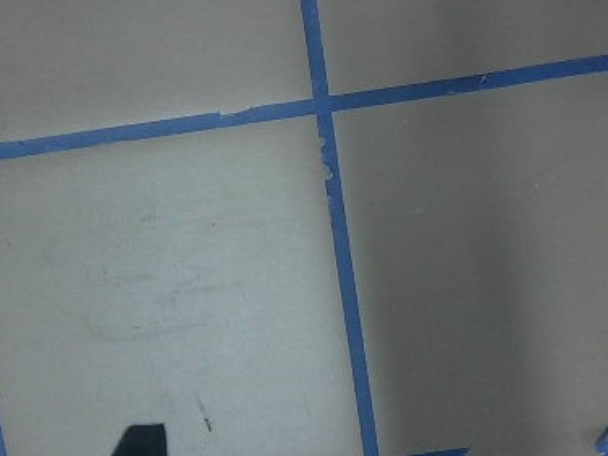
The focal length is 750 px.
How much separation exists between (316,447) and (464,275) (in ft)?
0.49

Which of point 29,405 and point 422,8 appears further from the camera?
point 29,405

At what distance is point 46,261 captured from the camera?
486mm

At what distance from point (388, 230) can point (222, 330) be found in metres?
0.12

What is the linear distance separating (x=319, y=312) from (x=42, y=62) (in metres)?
0.23

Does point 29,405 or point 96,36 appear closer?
point 96,36

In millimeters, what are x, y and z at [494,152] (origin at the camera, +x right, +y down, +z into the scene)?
(119, -47, 462)

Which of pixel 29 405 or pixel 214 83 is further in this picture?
pixel 29 405

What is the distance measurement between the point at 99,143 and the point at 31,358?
14.7cm

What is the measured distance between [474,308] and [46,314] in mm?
275

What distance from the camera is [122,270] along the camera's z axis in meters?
0.48

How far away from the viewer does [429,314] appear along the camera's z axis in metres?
0.48

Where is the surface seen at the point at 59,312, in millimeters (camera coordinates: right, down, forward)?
(-157, 54, 492)

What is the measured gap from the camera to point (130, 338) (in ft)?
1.62

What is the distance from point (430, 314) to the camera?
483mm

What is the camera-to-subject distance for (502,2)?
44.5 centimetres

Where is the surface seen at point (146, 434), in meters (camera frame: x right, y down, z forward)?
(-0.029, 0.038, 0.144)

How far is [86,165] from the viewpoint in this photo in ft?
1.55

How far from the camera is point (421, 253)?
47.6 cm

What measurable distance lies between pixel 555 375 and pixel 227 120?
0.27 metres

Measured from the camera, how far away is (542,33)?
44.8 centimetres
